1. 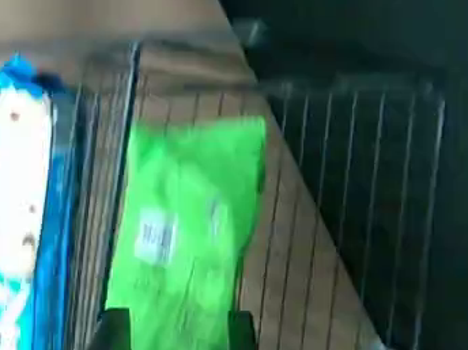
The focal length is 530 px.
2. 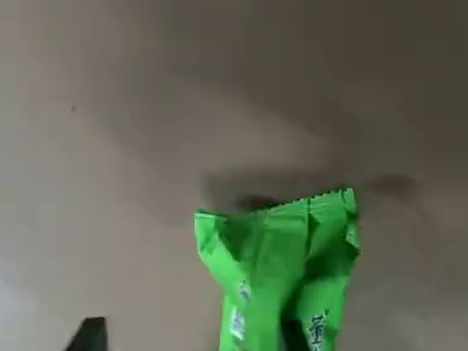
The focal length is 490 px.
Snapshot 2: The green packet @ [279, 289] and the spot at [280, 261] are 9 millimeters apart.
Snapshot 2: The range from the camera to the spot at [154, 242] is 207 millimeters.
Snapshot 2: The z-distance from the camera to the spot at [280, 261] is 161 millimeters.
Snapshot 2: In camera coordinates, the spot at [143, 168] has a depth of 208 millimeters.
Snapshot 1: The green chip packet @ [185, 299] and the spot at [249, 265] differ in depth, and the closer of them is the green chip packet @ [185, 299].
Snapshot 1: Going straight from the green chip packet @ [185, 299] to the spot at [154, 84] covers 474 millimeters.
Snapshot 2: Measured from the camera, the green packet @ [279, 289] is 157 millimeters away.
